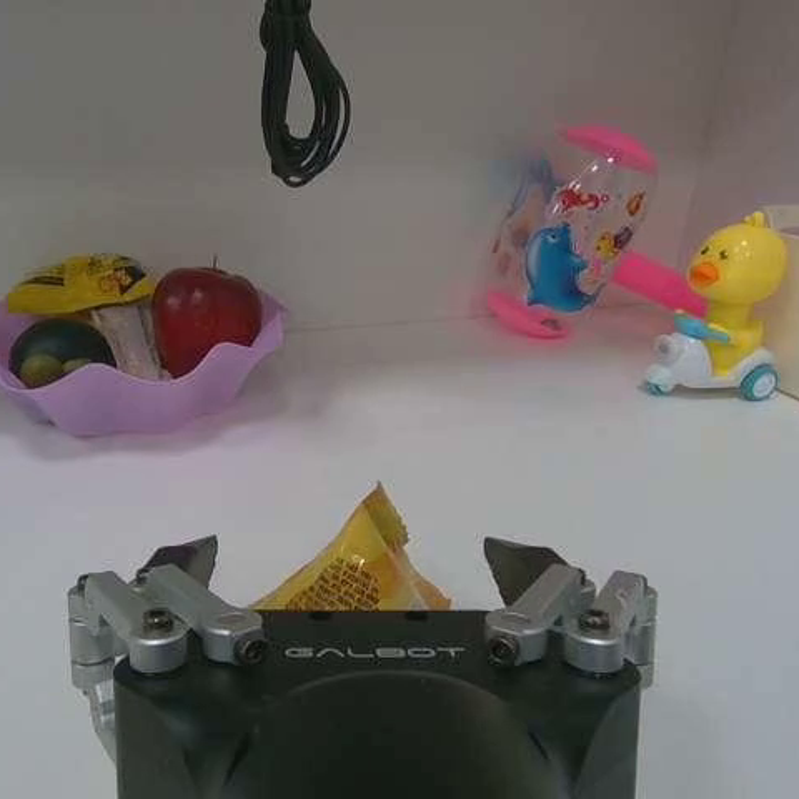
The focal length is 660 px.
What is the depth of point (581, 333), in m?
0.578
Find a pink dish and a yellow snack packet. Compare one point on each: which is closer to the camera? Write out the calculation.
Pink dish: pixel (100, 400), depth ≈ 35.8 cm
Yellow snack packet: pixel (85, 282), depth ≈ 43.2 cm
Compare the depths: 35.8 < 43.2
Closer: pink dish
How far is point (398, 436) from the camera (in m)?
0.402
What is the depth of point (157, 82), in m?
0.476
